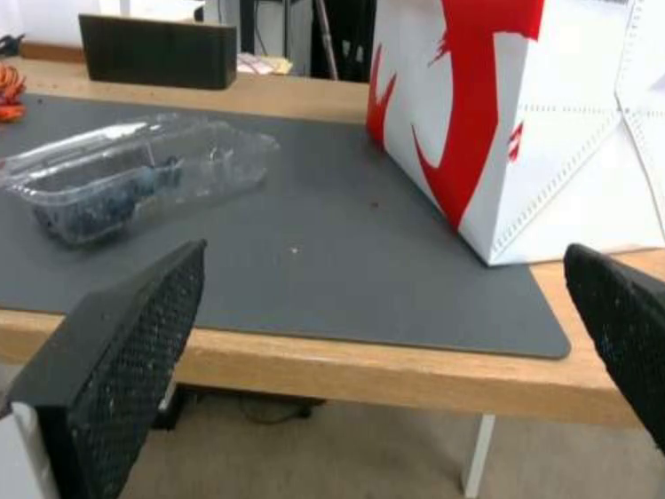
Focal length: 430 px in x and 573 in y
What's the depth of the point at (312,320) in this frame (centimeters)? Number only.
27.5

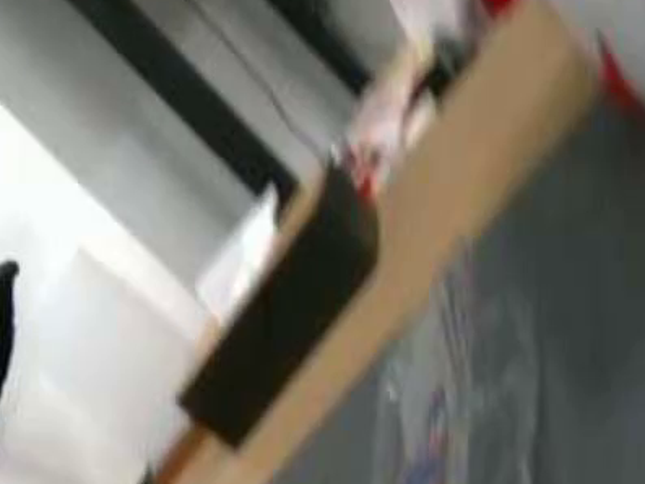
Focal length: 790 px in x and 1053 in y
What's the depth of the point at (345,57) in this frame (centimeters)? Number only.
146.5

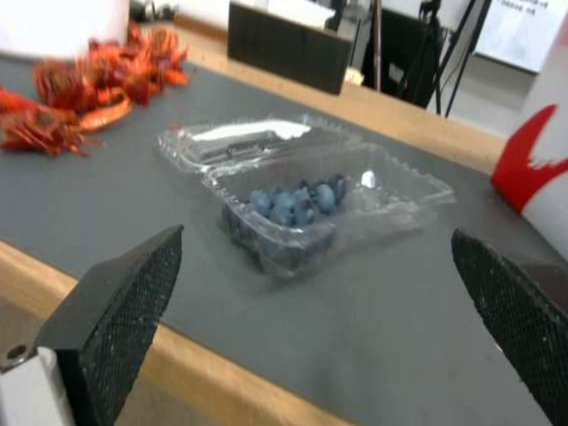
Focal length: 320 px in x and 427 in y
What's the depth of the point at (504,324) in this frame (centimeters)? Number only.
9.1

